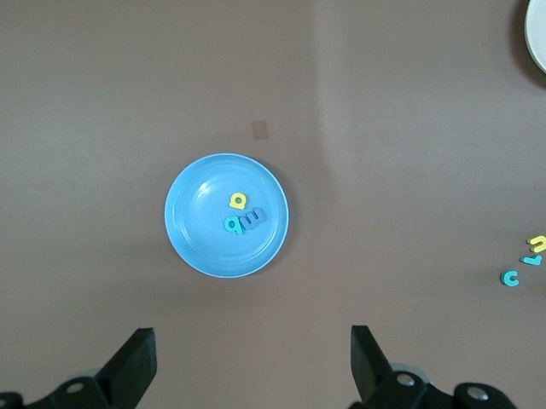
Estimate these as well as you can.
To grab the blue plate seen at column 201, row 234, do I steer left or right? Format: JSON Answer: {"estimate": "left"}
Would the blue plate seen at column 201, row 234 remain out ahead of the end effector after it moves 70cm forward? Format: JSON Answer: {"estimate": false}
